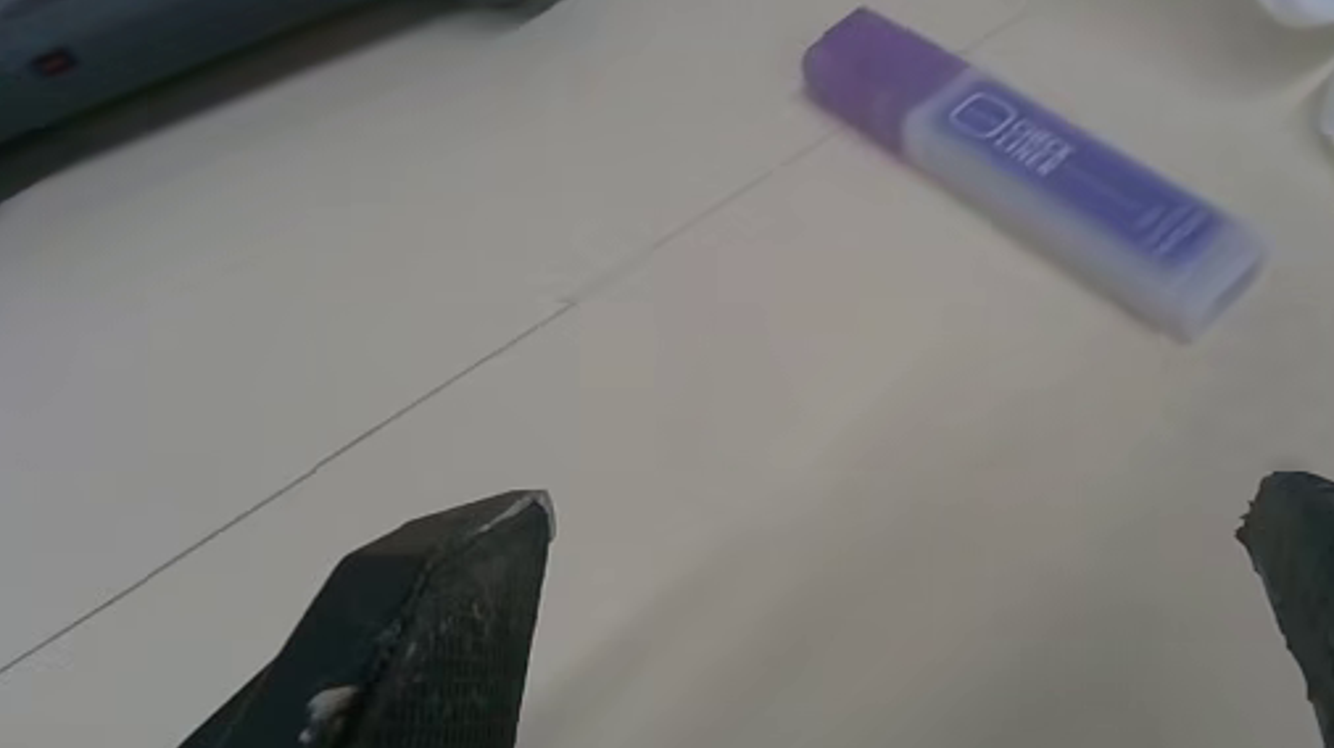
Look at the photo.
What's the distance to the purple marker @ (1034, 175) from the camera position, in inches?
Looks like 9 inches.
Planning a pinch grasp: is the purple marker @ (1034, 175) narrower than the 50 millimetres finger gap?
yep
